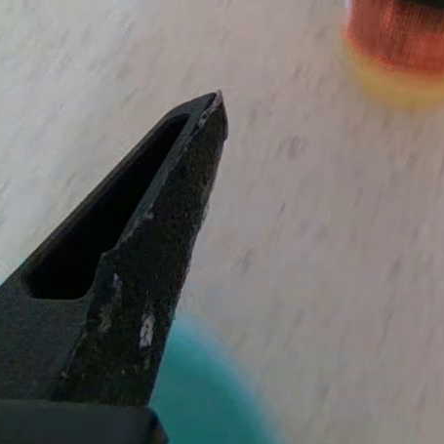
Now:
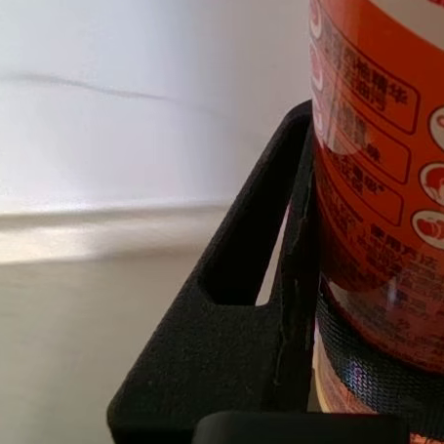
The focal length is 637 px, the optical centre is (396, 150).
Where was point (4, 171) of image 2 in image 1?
out of view
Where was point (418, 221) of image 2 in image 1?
moved
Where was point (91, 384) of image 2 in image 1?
hidden
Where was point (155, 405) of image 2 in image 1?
on the gripper
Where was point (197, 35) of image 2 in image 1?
out of view
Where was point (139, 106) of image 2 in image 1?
out of view
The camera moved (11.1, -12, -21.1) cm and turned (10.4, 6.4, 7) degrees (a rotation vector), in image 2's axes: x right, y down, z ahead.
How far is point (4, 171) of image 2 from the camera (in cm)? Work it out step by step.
In image 1: out of view, so can't triangulate
Estimated depth ≈ 38.9 cm
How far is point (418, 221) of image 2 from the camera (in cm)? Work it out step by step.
In image 1: it moved, so can't triangulate
Estimated depth ≈ 6.8 cm
